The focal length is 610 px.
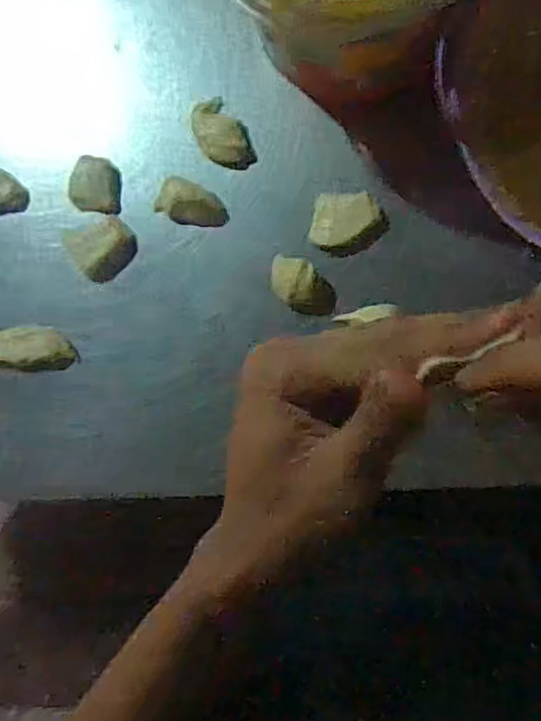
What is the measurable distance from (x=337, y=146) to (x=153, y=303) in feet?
0.737

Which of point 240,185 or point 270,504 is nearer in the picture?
point 270,504

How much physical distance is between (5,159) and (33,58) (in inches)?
4.32

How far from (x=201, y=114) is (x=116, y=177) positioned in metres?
0.098

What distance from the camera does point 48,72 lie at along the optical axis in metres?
0.608

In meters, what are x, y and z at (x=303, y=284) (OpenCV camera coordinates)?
(0.029, -0.066, 0.521)

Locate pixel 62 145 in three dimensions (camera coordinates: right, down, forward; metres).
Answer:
(-0.196, -0.206, 0.590)

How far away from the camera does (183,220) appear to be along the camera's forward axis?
1.860 ft

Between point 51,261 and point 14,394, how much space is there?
12.3 centimetres

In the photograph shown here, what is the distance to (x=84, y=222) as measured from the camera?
0.578 meters

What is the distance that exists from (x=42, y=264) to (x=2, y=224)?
5.3 cm

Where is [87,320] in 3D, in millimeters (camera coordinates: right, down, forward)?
(-164, -38, 575)

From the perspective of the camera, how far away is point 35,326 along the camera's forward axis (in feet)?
1.879

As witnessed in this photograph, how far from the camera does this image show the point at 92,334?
578 mm

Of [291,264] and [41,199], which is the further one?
[41,199]

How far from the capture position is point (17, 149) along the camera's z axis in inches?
23.63

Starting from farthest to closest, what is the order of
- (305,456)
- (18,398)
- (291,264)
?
(18,398), (291,264), (305,456)

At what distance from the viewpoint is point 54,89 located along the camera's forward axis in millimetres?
605

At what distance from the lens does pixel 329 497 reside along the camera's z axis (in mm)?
235

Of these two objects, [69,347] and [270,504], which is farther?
[69,347]

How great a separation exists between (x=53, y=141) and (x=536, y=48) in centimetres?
45.8

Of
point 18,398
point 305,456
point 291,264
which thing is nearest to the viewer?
point 305,456

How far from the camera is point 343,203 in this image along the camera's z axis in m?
0.536
